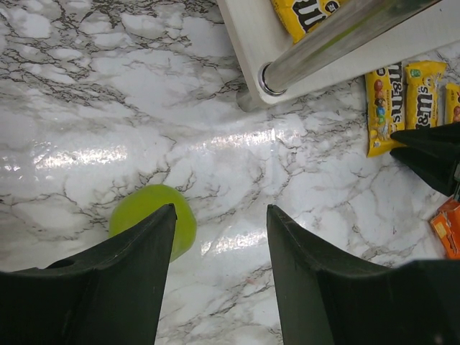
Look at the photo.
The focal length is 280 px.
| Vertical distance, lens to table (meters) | 0.29 |
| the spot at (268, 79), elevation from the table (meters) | 0.07 |
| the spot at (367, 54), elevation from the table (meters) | 0.07 |
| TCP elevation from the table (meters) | 0.14 |
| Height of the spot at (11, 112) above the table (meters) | 0.00 |
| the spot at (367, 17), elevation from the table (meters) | 0.17 |
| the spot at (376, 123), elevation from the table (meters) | 0.02 |
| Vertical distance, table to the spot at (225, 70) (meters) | 0.00 |
